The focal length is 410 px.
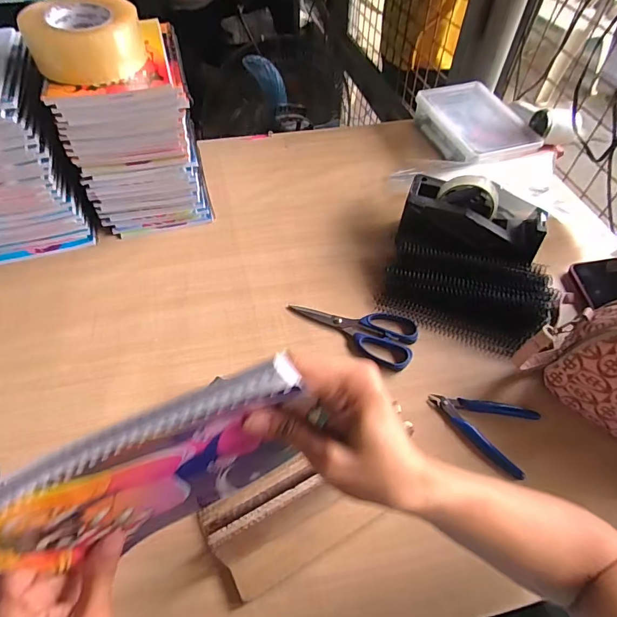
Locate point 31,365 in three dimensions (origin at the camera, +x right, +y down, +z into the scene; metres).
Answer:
(-0.353, 0.073, 0.523)

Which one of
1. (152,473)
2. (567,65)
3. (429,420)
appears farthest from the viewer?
(567,65)

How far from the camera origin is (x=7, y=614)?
0.735 feet

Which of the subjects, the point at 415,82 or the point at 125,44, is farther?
the point at 415,82

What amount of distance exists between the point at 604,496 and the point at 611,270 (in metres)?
0.360

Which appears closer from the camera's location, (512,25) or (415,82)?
(512,25)

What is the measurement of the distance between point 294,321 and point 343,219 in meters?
0.231

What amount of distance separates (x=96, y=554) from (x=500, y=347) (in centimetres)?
50.2

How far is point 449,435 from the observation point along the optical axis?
1.584 ft

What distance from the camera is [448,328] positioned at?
58.1 cm

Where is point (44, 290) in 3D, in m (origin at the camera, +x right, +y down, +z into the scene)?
(-0.389, -0.026, 0.603)

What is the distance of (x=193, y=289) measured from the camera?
603 millimetres

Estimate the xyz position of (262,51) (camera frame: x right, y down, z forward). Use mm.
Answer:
(-242, -1360, 2172)

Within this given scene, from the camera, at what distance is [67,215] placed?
0.614 metres

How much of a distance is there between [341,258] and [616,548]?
46.5 cm

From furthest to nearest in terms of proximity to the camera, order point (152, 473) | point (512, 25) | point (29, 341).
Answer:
point (512, 25) → point (29, 341) → point (152, 473)

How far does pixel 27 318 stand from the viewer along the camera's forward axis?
0.571 meters

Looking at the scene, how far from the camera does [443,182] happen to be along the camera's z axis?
0.622 meters

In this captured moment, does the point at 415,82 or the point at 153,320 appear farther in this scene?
the point at 415,82

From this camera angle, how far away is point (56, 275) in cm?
61.9

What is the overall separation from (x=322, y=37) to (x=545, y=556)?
101.03 inches

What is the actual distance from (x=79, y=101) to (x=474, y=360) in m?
0.586

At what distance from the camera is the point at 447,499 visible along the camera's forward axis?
24.5 centimetres
